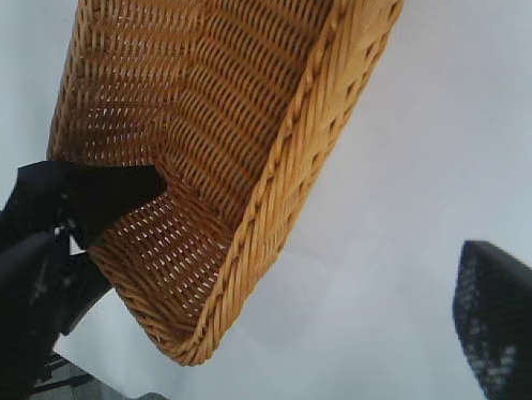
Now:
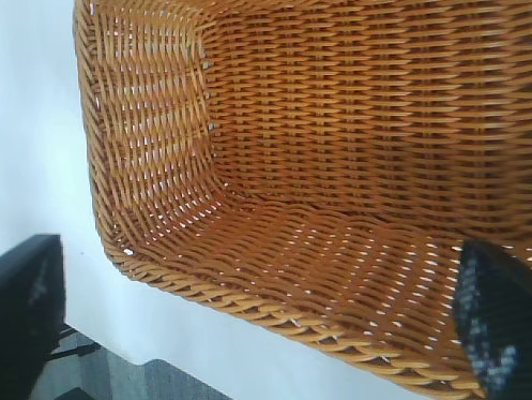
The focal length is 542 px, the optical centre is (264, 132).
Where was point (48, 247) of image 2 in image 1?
on the gripper
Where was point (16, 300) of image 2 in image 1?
on the gripper
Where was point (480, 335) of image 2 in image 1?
on the gripper
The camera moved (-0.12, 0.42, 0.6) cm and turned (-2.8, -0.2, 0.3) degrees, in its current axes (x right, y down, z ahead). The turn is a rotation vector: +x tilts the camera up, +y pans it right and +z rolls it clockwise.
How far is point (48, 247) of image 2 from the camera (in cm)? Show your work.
Same point in image 1: it moves with the camera, so can't triangulate
Depth by eye ≈ 11.0 cm
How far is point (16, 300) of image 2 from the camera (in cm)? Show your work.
Same point in image 1: it moves with the camera, so can't triangulate
Depth by eye ≈ 9.8 cm
